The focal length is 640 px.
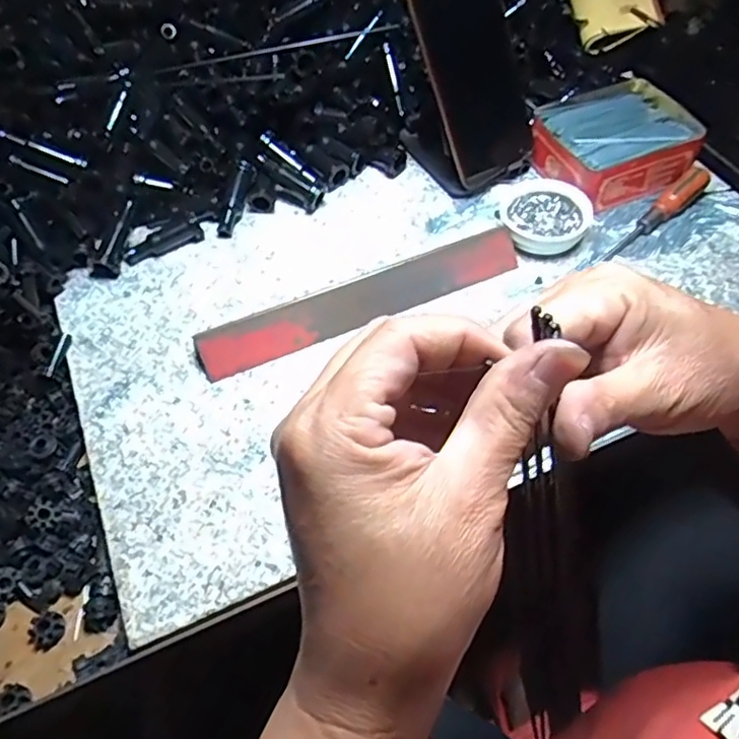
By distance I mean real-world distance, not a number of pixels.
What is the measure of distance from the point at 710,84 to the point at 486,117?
0.726ft

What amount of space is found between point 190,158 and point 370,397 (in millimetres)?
469

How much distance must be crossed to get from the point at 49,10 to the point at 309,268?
0.359 metres

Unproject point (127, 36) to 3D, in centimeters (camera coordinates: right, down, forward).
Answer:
(-22.8, -31.4, 61.0)

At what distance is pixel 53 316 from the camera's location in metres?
0.527

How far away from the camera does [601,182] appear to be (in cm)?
52.4

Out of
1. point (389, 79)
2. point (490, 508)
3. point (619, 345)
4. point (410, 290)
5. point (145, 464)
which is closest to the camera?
point (490, 508)

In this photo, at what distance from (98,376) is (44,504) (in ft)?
0.335

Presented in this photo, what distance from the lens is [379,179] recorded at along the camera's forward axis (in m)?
0.603

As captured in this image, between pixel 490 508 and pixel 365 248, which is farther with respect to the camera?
pixel 365 248

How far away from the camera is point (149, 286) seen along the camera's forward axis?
541 millimetres

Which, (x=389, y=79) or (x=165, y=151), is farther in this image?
(x=389, y=79)

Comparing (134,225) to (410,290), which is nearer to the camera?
(410,290)

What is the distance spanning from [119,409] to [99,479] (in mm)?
56

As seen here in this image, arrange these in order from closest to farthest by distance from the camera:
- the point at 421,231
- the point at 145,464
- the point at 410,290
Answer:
the point at 145,464
the point at 410,290
the point at 421,231

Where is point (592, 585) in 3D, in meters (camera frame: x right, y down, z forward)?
(0.220, 0.213, 0.625)

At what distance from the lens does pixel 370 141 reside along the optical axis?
0.597m

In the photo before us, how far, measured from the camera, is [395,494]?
0.548 ft

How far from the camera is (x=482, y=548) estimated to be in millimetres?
170

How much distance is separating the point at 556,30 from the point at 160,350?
1.672 feet

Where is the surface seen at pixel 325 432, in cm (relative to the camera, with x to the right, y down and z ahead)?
(-1.1, 1.7, 16.7)

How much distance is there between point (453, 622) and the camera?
0.538 ft

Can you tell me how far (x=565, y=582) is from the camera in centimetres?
63.2
